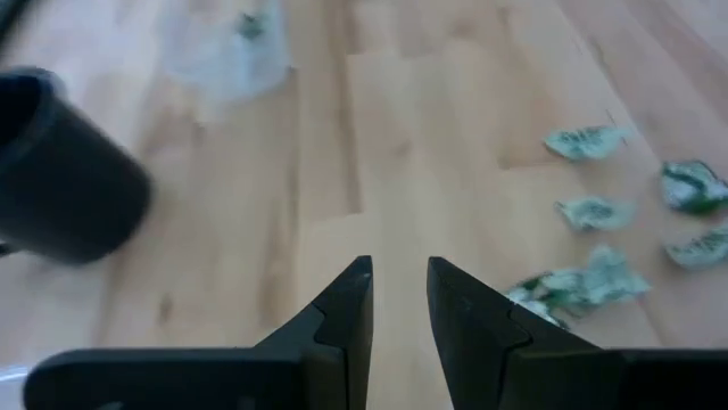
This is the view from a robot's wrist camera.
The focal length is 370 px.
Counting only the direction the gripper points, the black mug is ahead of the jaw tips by 4 inches.
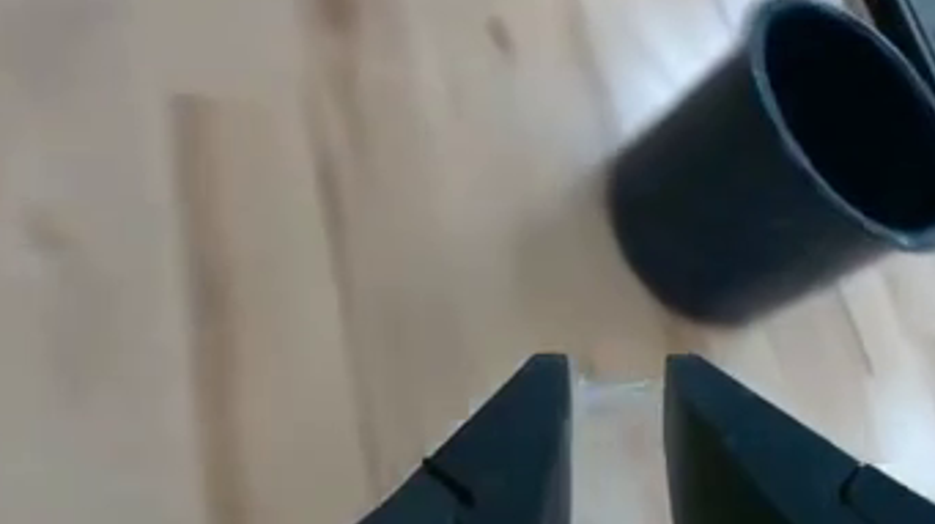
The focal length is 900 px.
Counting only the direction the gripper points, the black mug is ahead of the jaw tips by 6 inches.
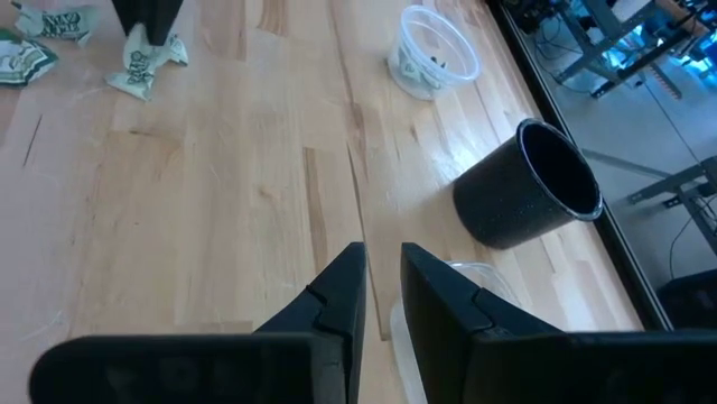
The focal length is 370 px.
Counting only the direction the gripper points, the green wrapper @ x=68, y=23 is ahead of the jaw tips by 7 inches.
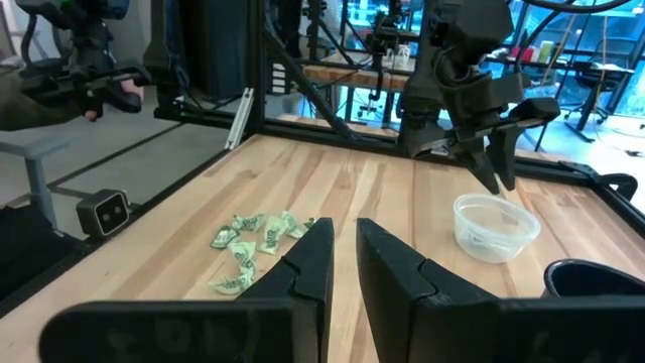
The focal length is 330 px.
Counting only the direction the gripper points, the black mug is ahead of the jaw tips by 6 inches.
